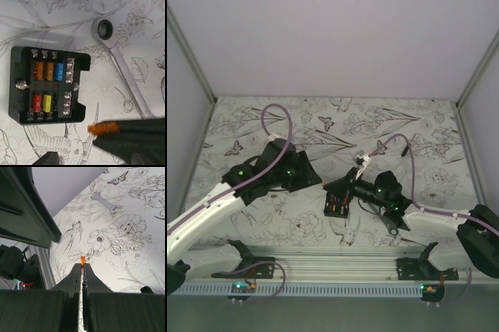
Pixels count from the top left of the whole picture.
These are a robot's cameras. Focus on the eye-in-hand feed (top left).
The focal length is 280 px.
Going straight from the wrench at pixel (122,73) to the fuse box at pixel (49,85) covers thirteen centimetres.
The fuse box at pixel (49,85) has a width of eight centimetres.
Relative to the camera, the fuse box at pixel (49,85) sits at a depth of thirty-two centimetres.
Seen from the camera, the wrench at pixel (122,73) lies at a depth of forty-one centimetres.
